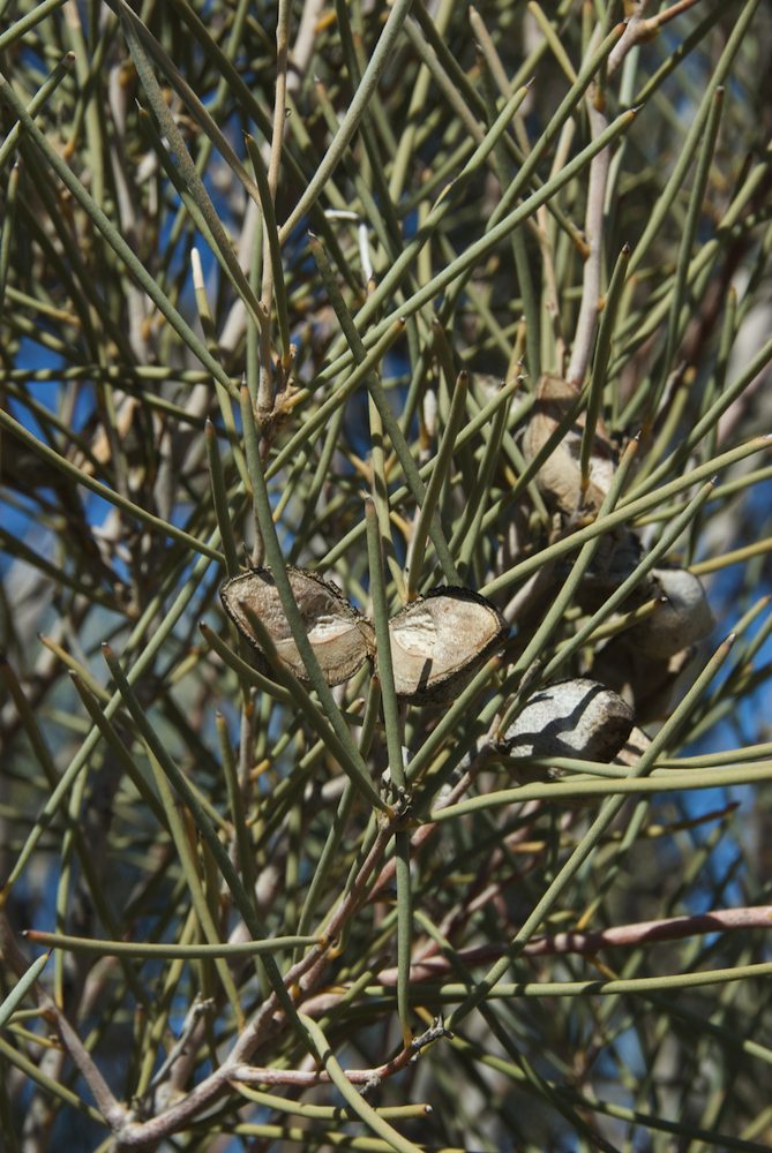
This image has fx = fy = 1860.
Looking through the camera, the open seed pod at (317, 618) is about 0.255 meters away.
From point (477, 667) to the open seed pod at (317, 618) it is 0.023 meters.
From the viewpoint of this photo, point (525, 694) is 0.269 meters away.
